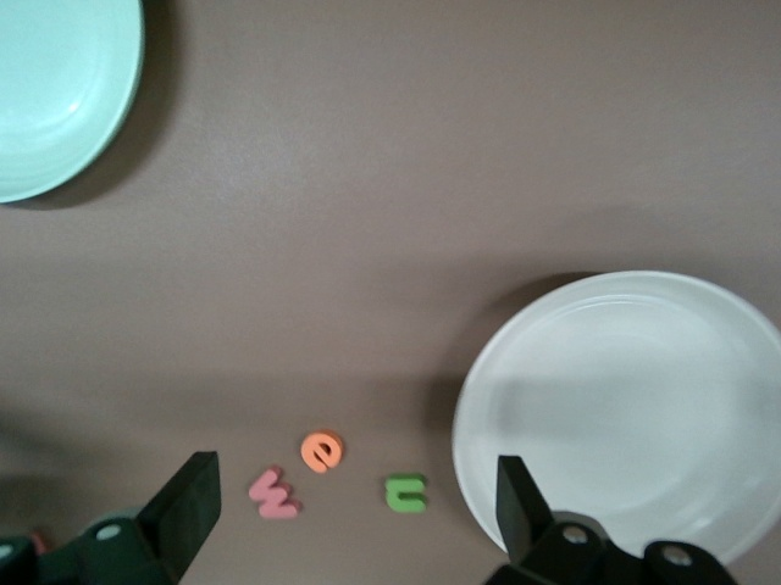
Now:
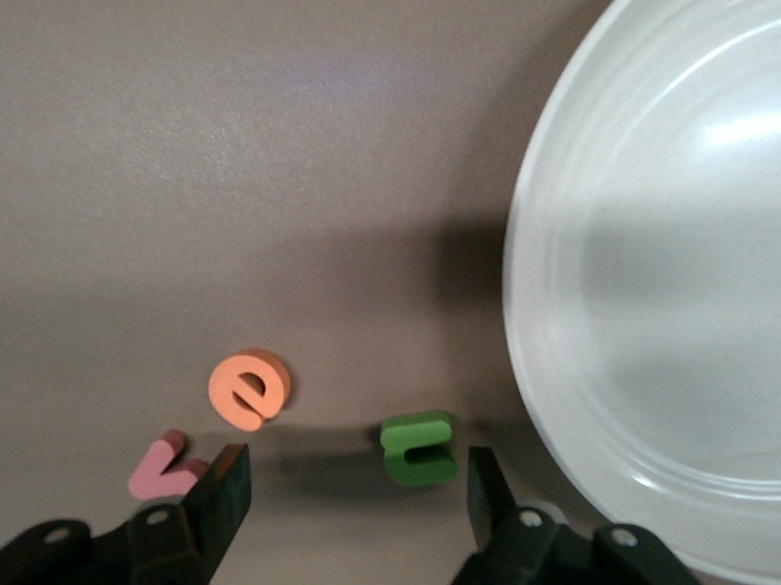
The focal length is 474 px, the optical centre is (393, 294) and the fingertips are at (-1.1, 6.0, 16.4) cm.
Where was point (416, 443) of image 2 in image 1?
[404, 490]
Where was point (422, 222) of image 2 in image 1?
[424, 376]
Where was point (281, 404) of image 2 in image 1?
[337, 461]
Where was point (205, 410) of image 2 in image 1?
[296, 458]
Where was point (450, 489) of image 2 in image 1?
[420, 515]
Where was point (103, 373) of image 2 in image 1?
[244, 431]
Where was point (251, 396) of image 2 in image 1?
[323, 455]
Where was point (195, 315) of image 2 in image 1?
[299, 408]
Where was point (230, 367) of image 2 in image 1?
[314, 438]
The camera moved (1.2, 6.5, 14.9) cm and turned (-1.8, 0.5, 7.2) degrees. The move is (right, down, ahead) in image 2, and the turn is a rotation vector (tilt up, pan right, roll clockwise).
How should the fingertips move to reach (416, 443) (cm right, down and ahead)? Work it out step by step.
Match in image 1: (404, 490)
Lens distortion: small, but there's too little parallax to triangulate reliably
Depth by eye: about 15.6 cm
Right of the camera = (x - centre x) * depth / focal length = (416 - 393) * 15.6 / 474 = 0.8 cm
Down from the camera = (y - centre y) * depth / focal length = (443 - 294) * 15.6 / 474 = 4.9 cm
From the fingertips = (right, down, depth) - fingertips = (0.8, 4.9, 15.6) - (-1.1, 6.0, 16.4) = (1.9, -1.1, -0.8) cm
Would the fingertips close on that exact spot? maybe
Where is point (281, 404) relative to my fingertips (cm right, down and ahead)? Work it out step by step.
Match in image 1: (337, 461)
Lens distortion: small
Corrected for the turn = (337, 461) rotated by (1.8, -0.5, -7.2) degrees = (354, 450)
Parallax in x = 354 - 281 = 73 px
Pixels from centre = 354 - 393 = -39 px
Depth = (focal length * move right - pixels from centre * move ahead) / parallax = (474 * 1.2 - (-39) * 14.9) / 73 = (568.8 - (-581.1)) / 73 = 1149.9 / 73 = 15.8 cm
Right of the camera = (x - centre x) * depth / focal length = (281 - 393) * 15.8 / 474 = -3.7 cm
Down from the camera = (y - centre y) * depth / focal length = (404 - 294) * 15.8 / 474 = 3.7 cm
From the fingertips = (right, down, depth) - fingertips = (-3.7, 3.7, 15.8) - (-1.1, 6.0, 16.4) = (-2.6, -2.3, -0.6) cm
Would the fingertips close on that exact spot? no
